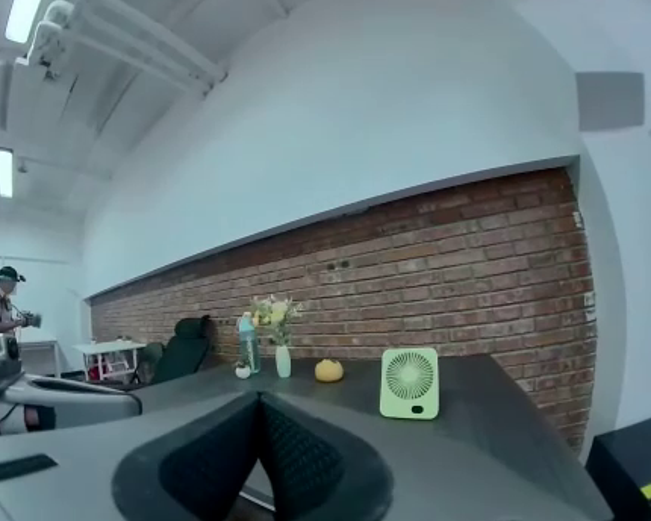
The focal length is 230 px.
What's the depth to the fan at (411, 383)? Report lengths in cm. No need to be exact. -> 50 cm
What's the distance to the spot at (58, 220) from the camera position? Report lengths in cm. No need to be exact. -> 225 cm
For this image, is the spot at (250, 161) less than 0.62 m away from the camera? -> Nope
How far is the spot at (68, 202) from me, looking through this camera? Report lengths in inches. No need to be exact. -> 91 in
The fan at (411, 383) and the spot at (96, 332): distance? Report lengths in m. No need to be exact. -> 4.50 m
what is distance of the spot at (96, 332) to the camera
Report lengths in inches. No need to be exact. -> 97 in
